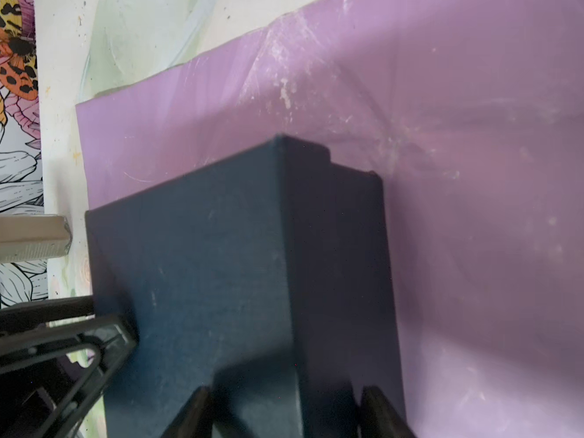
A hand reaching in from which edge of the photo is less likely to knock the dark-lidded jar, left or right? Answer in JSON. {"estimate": "right"}
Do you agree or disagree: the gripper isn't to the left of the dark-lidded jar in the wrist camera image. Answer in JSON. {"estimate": "agree"}
